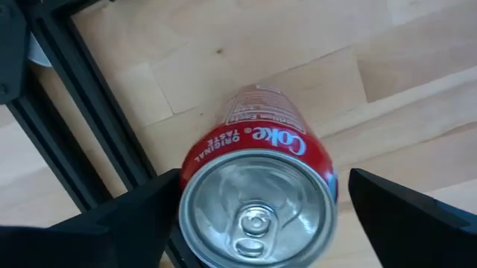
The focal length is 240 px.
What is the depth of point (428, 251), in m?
0.07
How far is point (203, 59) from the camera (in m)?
0.19
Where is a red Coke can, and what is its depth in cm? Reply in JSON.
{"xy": [256, 201], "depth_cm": 8.3}
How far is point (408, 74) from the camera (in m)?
0.18
